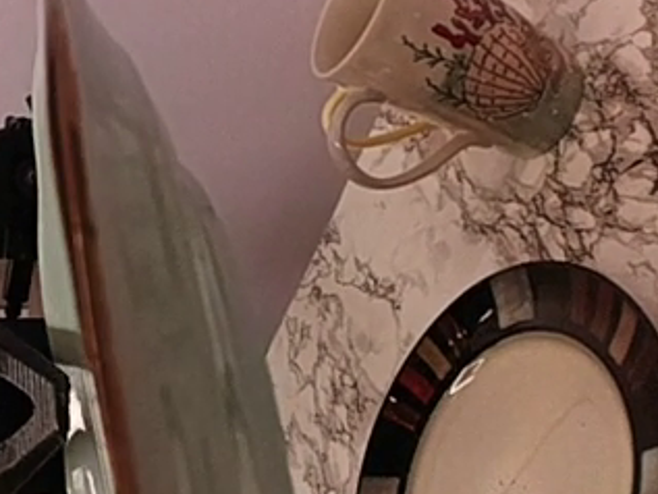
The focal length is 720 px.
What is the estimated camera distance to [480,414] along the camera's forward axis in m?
0.370

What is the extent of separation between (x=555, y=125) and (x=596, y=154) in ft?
0.115

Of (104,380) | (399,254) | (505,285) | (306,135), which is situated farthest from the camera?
(306,135)

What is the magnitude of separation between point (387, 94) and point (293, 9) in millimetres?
342

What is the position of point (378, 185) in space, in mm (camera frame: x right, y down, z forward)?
(27, -33, 384)

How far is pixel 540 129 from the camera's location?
393 millimetres

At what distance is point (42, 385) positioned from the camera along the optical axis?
0.190 meters

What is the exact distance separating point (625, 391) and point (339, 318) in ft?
1.058

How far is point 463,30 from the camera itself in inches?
13.86

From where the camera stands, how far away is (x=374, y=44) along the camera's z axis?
0.343 meters

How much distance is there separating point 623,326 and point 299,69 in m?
0.480

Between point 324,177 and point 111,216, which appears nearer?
point 111,216

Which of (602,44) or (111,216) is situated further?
(602,44)

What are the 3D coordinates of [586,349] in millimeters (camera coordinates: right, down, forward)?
(118, 46, 312)

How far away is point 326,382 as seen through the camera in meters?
0.559

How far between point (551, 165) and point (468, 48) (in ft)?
0.299

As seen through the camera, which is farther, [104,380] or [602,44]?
[602,44]

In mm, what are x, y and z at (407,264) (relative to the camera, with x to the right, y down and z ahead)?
(57, 13, 514)

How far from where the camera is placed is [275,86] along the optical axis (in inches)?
27.11

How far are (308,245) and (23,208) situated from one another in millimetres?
488

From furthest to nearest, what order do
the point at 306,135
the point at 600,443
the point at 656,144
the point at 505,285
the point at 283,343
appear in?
the point at 306,135, the point at 283,343, the point at 505,285, the point at 656,144, the point at 600,443

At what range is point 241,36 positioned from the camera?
66.5 cm

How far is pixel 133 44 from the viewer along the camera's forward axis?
25.08 inches
